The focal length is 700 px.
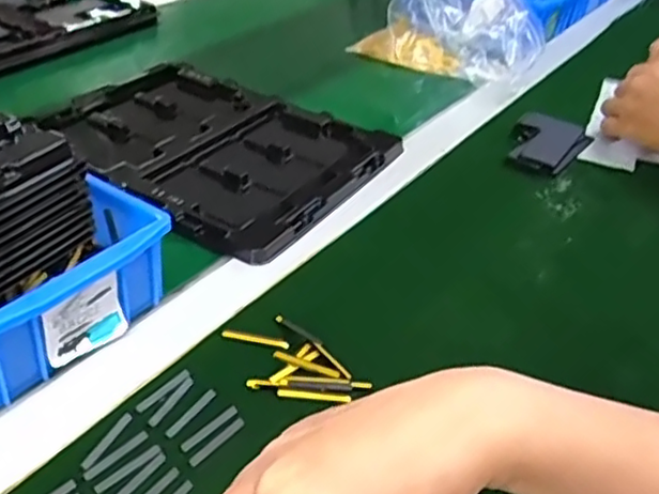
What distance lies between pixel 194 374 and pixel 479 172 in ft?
0.966

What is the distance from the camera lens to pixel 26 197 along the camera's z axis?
338 millimetres

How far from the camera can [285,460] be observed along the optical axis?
0.848ft

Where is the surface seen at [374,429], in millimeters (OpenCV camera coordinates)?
(16, 66, 254)

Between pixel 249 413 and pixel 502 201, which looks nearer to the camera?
pixel 249 413

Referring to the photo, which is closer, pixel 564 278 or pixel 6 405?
pixel 6 405

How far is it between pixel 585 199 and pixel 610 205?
0.78 inches

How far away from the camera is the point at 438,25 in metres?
0.773

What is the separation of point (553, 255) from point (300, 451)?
0.316 meters

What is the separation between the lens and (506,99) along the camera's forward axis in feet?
2.351

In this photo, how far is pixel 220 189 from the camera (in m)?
0.554

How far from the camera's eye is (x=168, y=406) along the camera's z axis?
1.192ft

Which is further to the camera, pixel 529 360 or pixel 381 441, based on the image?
pixel 529 360

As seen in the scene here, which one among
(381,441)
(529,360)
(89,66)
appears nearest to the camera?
(381,441)

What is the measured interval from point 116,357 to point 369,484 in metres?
0.192

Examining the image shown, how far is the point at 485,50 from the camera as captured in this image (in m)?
0.764

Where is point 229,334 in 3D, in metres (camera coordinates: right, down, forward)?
(-0.059, 0.051, 0.410)

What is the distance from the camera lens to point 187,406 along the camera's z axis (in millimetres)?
364

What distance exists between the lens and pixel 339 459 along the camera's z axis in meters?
0.250

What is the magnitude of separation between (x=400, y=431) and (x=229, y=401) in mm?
144

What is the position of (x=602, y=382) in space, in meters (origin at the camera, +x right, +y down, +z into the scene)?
(0.180, 0.089, 0.463)

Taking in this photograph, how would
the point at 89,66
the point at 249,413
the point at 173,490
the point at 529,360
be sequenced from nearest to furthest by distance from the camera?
the point at 173,490, the point at 249,413, the point at 529,360, the point at 89,66

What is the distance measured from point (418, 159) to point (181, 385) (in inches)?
18.71
